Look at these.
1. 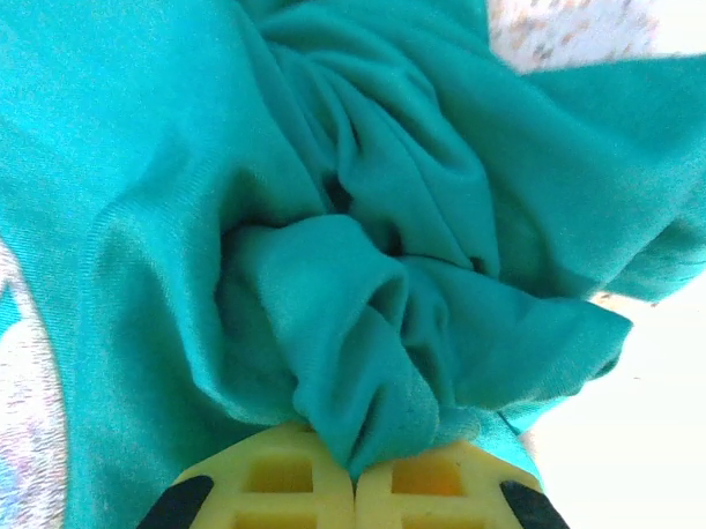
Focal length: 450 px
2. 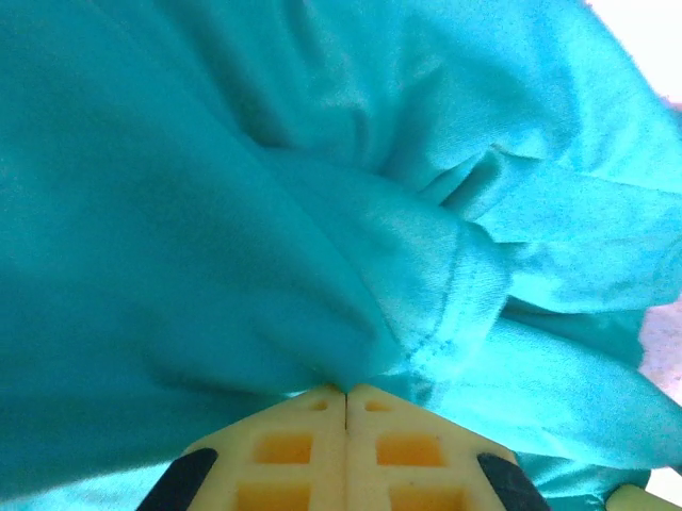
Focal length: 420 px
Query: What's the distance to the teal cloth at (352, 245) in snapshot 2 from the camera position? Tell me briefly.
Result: Roughly 3.8 in.
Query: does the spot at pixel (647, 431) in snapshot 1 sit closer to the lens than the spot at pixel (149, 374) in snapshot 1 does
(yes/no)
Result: No.
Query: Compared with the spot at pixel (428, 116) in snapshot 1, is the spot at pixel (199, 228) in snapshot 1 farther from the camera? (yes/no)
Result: No.
